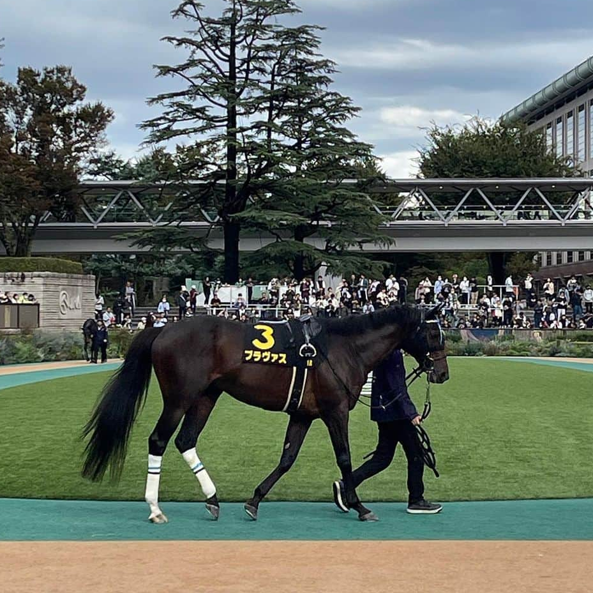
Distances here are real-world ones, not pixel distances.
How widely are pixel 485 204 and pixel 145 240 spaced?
84.3 ft

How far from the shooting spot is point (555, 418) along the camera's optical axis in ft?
50.3

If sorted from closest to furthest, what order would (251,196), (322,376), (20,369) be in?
1. (322,376)
2. (20,369)
3. (251,196)

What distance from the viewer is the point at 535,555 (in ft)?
21.8

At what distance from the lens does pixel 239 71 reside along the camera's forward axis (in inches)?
1940

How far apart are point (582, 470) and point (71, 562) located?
634 centimetres

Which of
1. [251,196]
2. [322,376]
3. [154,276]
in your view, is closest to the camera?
[322,376]

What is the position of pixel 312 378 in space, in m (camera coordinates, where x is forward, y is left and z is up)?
(7.90, -0.13, -0.67)

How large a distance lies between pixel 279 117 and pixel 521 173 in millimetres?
26347

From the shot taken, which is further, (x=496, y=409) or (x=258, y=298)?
(x=258, y=298)

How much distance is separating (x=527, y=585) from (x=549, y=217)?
55.4 m

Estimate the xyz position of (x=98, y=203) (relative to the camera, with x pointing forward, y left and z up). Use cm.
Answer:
(6293, 1290, 603)

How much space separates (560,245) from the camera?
186 ft

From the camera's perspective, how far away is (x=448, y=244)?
56693mm

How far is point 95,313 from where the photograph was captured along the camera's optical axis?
3890 cm

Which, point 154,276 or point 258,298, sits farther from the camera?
point 154,276

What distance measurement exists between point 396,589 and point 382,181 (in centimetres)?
4705

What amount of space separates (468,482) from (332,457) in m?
2.08

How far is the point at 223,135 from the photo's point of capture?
46.7 m

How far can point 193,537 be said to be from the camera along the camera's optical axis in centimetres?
731

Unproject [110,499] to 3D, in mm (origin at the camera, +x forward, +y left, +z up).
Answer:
(9093, 1754, -1911)

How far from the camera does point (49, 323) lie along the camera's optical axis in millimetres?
38149

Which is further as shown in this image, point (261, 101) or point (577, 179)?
point (577, 179)
